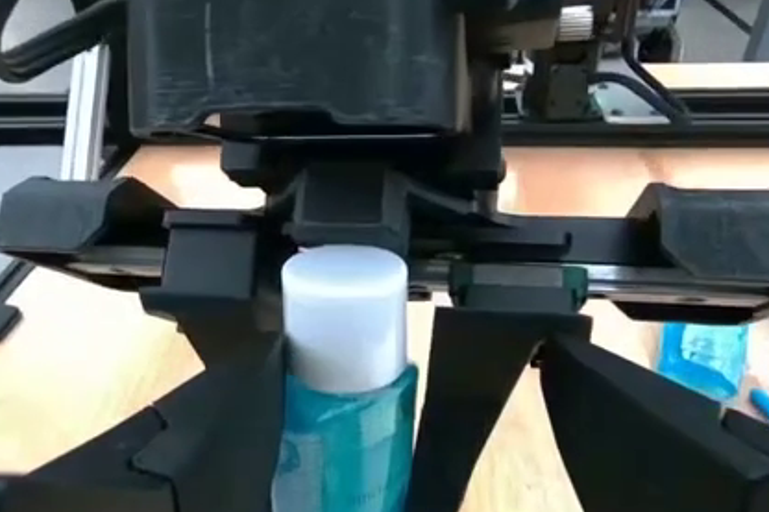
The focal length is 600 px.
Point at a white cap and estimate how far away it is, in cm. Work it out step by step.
Position in the image: (342, 278)
Edges: (344, 246), (344, 392)
Apparent span = 392 - 246 = 146 px
Physical span ~ 2.6 cm
Distance = focal length * physical span / apparent span = 600 * 2.6 / 146 = 10.7 cm
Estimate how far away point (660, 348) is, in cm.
29.3
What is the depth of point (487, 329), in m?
0.11
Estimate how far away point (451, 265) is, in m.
0.12
